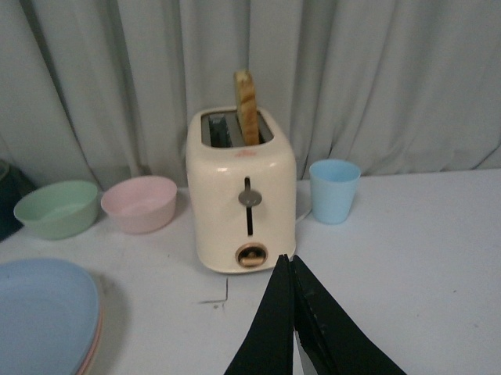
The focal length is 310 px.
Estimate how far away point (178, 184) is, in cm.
59.8
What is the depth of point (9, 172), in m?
0.49
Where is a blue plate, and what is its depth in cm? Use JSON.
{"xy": [49, 297], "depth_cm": 37.1}
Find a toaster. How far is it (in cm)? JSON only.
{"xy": [240, 183], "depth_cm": 33.1}
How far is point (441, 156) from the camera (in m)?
0.60
